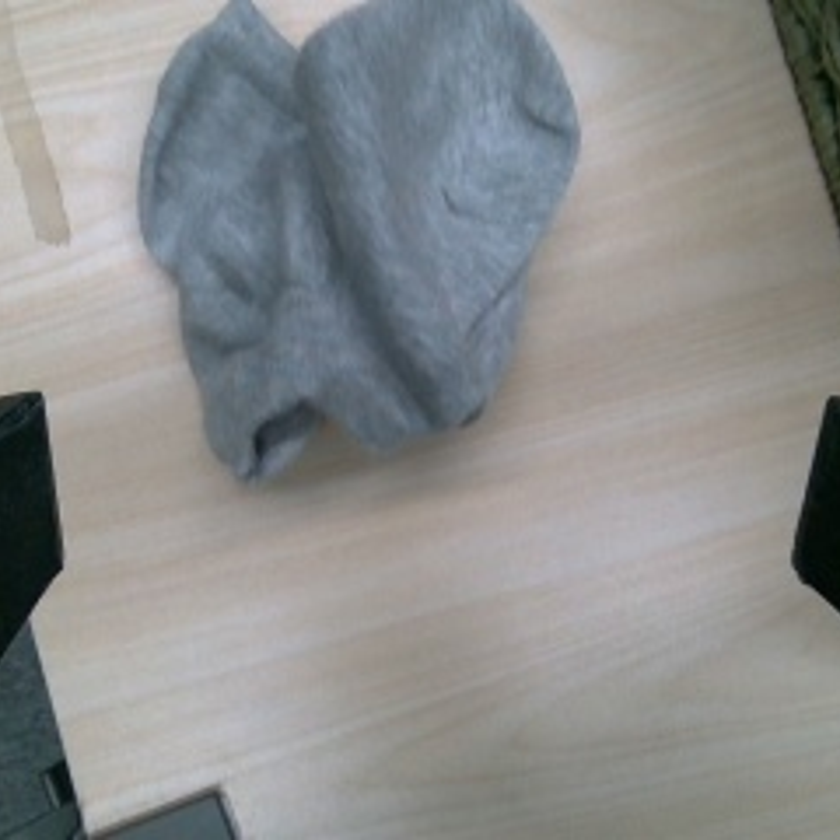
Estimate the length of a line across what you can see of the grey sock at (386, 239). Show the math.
Physical size ≈ 10.0 cm
Opposite edges: (145, 239), (537, 239)
Size in pixels = 537 - 145 = 392 px
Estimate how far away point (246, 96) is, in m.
0.19
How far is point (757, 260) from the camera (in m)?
0.20
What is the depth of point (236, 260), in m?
0.19
